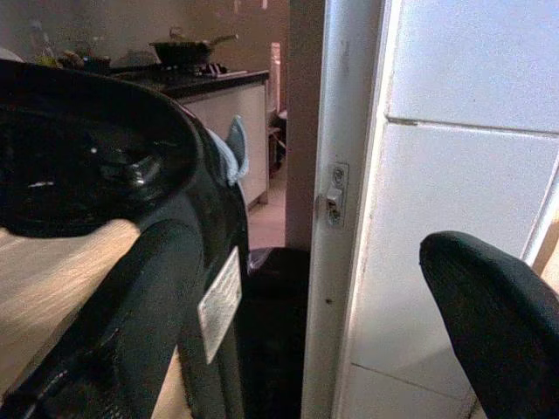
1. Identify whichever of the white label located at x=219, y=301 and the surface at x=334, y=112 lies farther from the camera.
the surface at x=334, y=112
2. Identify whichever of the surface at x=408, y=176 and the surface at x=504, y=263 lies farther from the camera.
the surface at x=408, y=176
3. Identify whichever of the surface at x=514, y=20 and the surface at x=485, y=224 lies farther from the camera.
the surface at x=485, y=224
